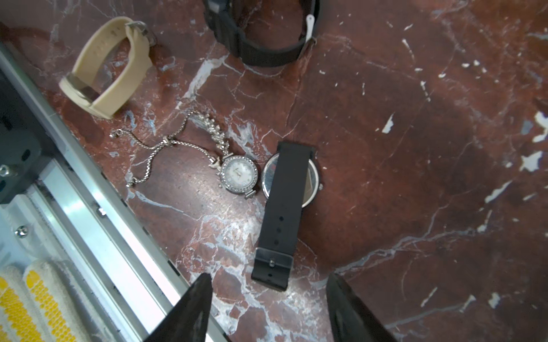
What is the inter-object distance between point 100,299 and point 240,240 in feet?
0.419

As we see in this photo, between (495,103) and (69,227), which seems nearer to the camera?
(495,103)

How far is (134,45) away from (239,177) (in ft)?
0.381

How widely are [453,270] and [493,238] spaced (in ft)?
0.098

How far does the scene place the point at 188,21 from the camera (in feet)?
0.512

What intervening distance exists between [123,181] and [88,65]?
90 millimetres

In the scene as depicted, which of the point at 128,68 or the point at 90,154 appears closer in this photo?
the point at 128,68

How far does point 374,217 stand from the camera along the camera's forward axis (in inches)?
5.10

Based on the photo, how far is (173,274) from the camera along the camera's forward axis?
15.1cm

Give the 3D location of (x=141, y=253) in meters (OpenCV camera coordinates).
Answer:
(-0.101, 0.061, 0.155)

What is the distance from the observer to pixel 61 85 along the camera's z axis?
0.427ft

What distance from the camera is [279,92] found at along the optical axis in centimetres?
14.2

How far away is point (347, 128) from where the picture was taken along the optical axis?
134 mm

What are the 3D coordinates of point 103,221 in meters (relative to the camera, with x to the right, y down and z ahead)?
(-0.138, 0.038, 0.162)

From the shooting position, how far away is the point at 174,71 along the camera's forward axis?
15.6 centimetres

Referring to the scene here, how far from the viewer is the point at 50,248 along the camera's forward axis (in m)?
0.163
